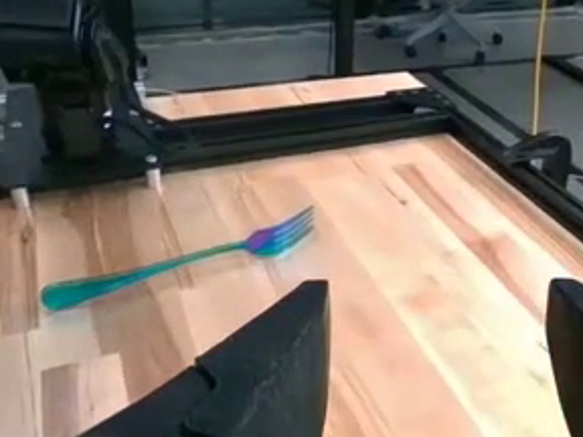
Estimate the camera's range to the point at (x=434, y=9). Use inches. Maybe 141.6 in.
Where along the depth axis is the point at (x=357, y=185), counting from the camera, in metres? Somewhere near 0.602 m.
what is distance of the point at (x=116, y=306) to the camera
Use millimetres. Its depth is about 464 mm.
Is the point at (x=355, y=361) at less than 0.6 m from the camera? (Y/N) Y.
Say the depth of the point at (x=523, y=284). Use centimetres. Estimated at 47.4 cm.
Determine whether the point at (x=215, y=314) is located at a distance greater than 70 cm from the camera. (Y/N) N.
